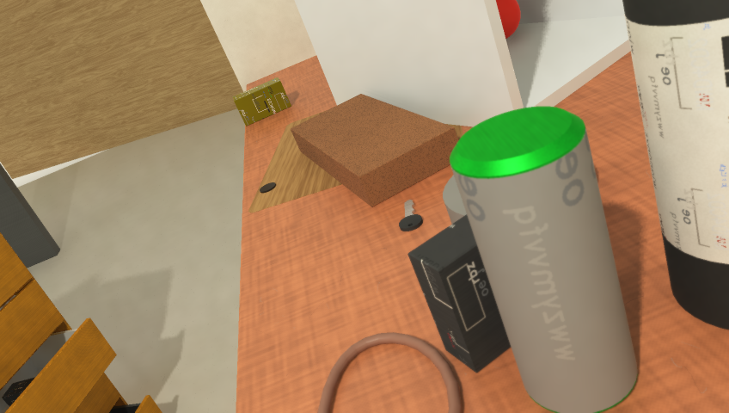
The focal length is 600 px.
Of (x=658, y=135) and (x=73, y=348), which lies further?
(x=73, y=348)

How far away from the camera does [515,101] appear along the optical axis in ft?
1.795

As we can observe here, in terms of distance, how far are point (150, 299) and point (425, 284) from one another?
7.308 feet

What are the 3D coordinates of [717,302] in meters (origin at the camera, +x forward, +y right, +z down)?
(0.282, 0.164, 0.045)

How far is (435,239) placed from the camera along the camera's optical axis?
0.314 m

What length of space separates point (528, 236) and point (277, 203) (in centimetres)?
41.9

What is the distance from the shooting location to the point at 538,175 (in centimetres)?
21.5

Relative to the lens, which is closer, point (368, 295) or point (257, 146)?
point (368, 295)

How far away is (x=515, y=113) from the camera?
0.251 m

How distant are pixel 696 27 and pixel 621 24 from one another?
0.498 meters

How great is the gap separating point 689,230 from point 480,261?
0.095 metres

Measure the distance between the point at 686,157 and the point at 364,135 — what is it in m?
0.377

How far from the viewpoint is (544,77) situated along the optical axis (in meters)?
0.615

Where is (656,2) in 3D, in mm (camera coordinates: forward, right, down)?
(228, 110, -77)

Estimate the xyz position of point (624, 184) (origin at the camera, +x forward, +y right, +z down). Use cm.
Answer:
(42.2, 18.2, -1.5)

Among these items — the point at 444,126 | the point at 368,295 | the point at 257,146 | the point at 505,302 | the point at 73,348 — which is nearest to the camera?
the point at 505,302

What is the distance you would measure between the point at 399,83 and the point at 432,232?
0.260 metres

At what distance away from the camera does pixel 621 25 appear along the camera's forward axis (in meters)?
0.668

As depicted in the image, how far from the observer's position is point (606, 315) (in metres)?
0.249

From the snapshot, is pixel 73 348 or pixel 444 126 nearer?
pixel 444 126

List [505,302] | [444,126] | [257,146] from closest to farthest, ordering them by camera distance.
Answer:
[505,302]
[444,126]
[257,146]

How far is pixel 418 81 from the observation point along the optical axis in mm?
637

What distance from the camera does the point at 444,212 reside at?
0.480 metres
